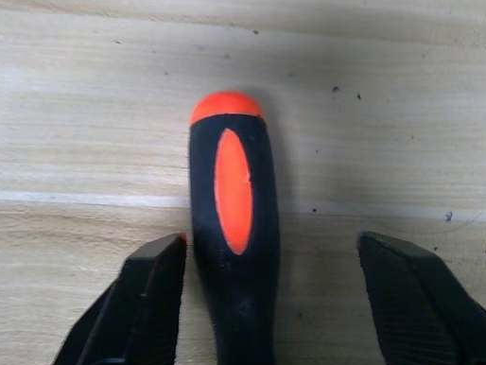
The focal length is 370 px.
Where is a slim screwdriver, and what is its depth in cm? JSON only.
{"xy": [234, 257], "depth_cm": 9.6}
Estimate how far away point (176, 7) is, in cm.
14.2
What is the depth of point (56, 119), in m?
0.126
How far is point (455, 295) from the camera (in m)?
0.069
